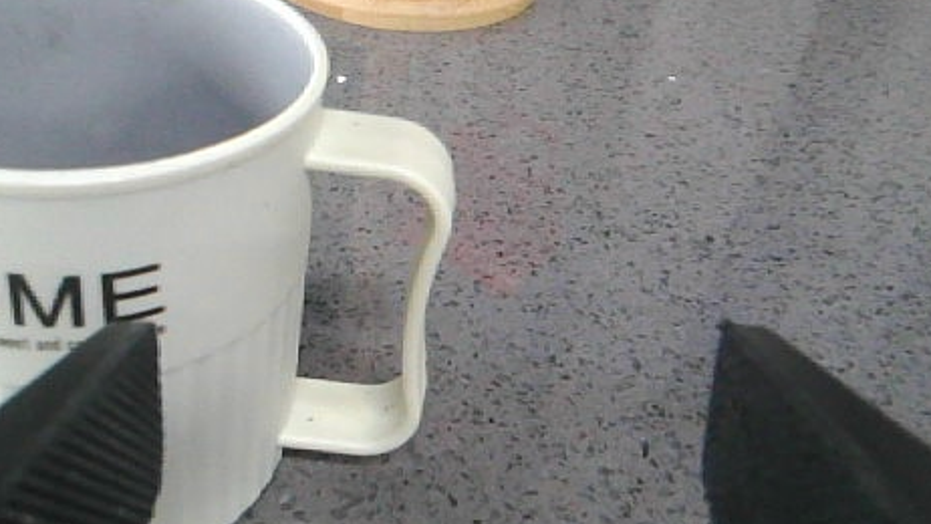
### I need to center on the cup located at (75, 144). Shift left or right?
left

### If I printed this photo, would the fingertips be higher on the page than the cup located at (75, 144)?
no

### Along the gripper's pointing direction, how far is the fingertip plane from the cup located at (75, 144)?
roughly 105 mm

